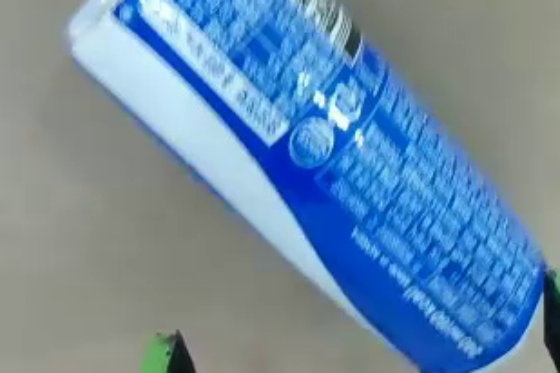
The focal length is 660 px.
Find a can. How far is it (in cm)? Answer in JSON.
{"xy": [214, 35], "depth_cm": 12.5}
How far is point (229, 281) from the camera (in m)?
0.19
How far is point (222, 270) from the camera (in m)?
0.19
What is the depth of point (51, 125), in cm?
16.6
